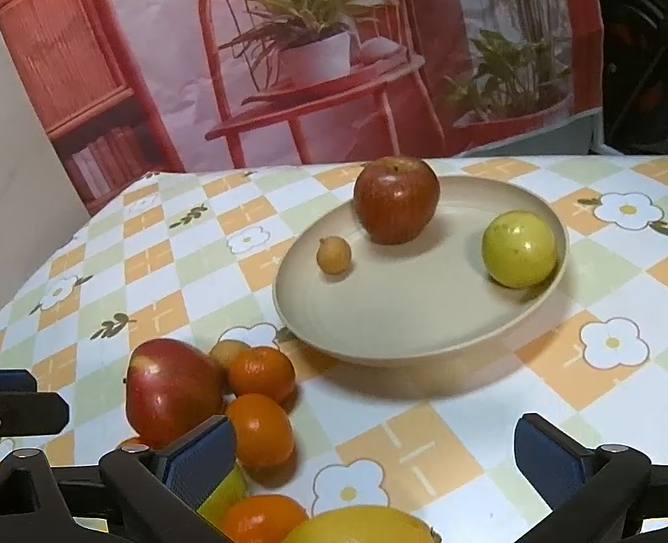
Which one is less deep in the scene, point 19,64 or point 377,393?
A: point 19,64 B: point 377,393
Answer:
B
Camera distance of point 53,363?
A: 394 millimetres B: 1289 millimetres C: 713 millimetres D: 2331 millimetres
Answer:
A
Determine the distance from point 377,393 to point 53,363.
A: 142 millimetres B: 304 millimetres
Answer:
B
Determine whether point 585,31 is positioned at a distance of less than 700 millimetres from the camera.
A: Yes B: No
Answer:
B
